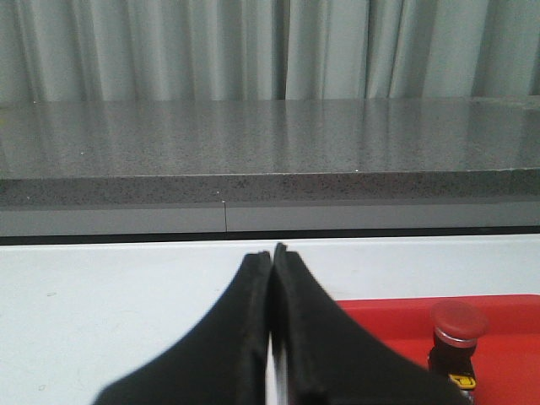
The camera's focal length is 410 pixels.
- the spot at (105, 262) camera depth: 52.3 cm
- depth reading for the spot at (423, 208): 57.3 cm
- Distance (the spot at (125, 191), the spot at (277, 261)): 47.1 cm
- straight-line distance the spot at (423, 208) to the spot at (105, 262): 42.5 cm
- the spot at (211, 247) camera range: 55.7 cm
